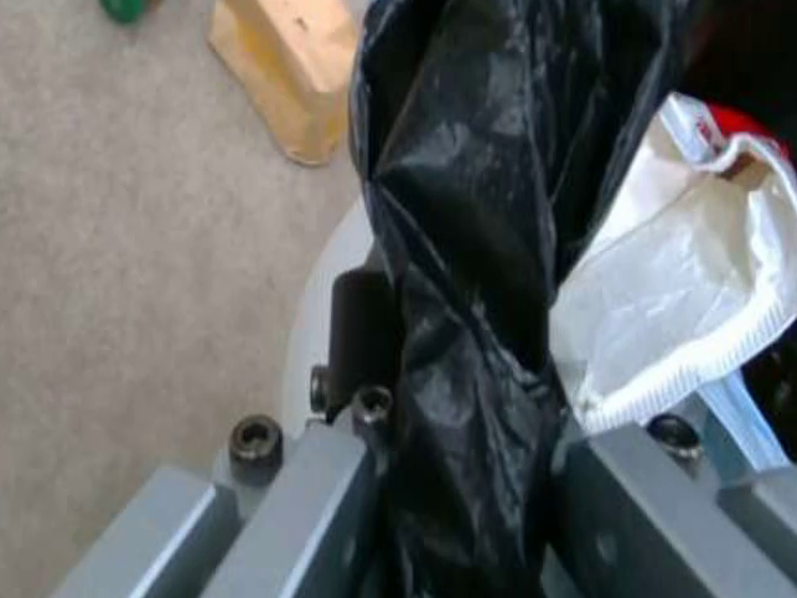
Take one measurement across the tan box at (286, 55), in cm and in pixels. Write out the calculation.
True size: about 12.0 cm
Opposite edges: (242, 85), (351, 12)
Size in the image = sqrt((351 - 242)^2 + (85 - 12)^2) = 131 px
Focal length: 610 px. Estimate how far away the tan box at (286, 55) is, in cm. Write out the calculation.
Distance from the camera = focal length * true size / size in the image = 610 * 12.0 / 131 = 55.9 cm
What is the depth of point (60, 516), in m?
0.419
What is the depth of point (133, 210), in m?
0.511
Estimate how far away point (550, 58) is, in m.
0.091
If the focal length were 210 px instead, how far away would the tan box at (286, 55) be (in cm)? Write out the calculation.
Distance from the camera = focal length * true size / size in the image = 210 * 12.0 / 131 = 19.2 cm
